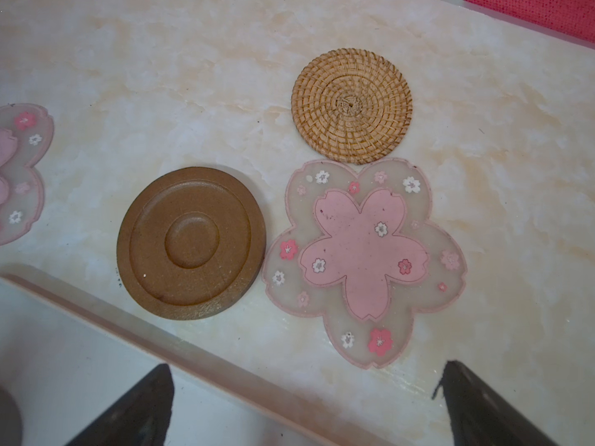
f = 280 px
Question: Along the horizontal axis of the image, is the tan rattan coaster at (352, 98) left or right of the brown round disc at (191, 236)?
Answer: Right.

Question: To put the brown round disc where the flower coaster at (366, 265) is, should it go right or left in the photo?
Answer: Right.

Question: Down or up in the image: which way moves the gripper away from the tan rattan coaster at (352, 98)?
Answer: Down.

Question: in the photo, does the tan rattan coaster at (352, 98) have to go down or up to get to the flower coaster at (366, 265)?
Answer: Down.

Question: If the robot picked up the brown round disc, which way would it have to carry it in the image to reach the tan rattan coaster at (352, 98), down or up?
Answer: Up.

